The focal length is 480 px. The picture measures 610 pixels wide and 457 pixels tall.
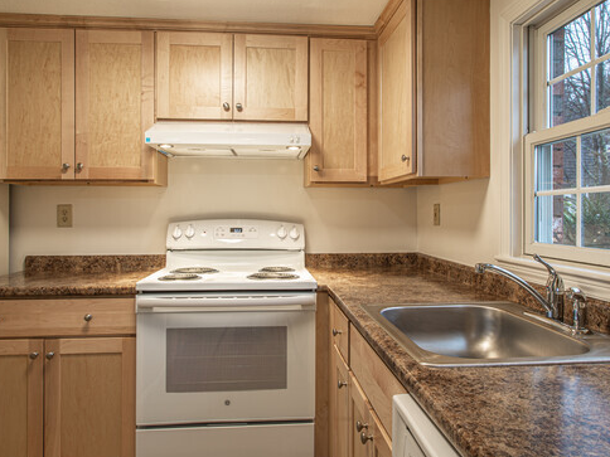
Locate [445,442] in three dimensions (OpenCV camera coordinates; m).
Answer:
(0.23, 0.35, 0.77)

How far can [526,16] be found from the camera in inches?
65.8

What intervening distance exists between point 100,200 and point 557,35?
2.28 meters

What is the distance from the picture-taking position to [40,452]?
6.73 feet

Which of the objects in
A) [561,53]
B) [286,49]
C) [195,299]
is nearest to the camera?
[561,53]

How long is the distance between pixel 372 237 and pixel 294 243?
18.4 inches

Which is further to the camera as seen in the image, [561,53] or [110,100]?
[110,100]

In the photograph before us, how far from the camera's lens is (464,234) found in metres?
2.14

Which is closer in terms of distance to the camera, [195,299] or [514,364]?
[514,364]

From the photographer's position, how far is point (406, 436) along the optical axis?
0.90 meters

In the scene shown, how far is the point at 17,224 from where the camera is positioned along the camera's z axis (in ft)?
8.58

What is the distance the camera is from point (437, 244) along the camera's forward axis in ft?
8.00

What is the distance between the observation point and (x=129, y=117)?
7.63 ft

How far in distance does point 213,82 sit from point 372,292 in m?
1.29

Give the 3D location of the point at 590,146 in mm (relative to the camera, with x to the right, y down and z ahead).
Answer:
(889, -255, 1457)

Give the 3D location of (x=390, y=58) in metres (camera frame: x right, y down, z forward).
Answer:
(0.40, -0.80, 2.22)

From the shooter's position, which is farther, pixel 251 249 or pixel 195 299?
pixel 251 249

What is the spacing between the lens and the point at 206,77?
2345mm

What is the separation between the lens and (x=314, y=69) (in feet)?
7.83

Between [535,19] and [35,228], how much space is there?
2552 mm

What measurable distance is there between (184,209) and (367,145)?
1.05m

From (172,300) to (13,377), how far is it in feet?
2.43

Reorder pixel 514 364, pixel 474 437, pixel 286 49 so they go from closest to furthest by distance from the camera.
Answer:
pixel 474 437
pixel 514 364
pixel 286 49
